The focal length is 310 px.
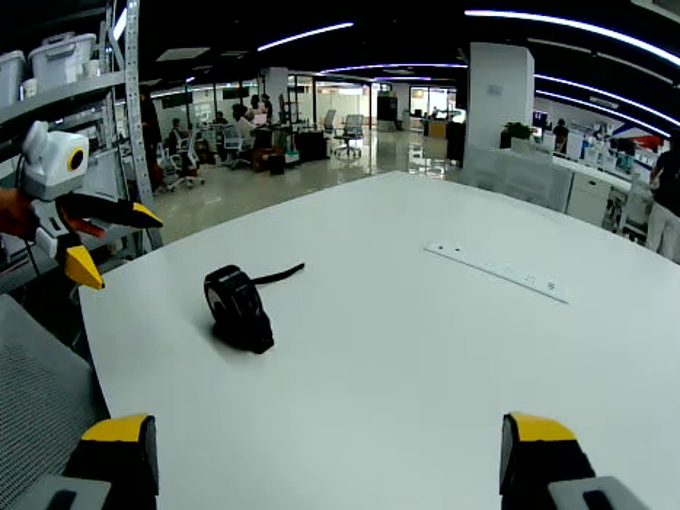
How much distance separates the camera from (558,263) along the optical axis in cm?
53.7

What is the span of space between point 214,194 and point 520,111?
4838 millimetres

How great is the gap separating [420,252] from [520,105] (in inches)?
198.65

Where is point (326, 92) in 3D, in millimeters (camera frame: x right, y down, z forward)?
(-248, -3352, 5716)

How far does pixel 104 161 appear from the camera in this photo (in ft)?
2.926

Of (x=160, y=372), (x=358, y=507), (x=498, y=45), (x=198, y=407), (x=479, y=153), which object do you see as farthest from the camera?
(x=498, y=45)

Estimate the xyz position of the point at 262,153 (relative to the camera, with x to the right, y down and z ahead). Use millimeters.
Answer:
(-1221, -1633, 4640)

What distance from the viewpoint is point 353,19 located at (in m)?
3.861

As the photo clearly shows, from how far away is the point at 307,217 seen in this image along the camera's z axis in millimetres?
736

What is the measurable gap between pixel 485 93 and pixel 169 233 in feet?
16.629

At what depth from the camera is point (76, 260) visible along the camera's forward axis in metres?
0.225

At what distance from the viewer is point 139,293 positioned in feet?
1.480

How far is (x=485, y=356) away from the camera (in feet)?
1.072

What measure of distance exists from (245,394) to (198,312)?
17.3cm

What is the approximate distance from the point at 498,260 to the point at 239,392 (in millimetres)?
506

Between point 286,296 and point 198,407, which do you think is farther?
point 286,296

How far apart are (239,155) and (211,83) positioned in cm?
210.0

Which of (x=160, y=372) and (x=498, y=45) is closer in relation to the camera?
(x=160, y=372)

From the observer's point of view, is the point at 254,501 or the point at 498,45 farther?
the point at 498,45

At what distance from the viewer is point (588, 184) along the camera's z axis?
229.6 cm

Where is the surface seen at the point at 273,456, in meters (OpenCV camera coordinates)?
(-0.058, 0.176, 0.223)

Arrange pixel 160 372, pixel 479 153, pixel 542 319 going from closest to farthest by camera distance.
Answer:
pixel 160 372, pixel 542 319, pixel 479 153

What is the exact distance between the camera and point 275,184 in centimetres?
393.5
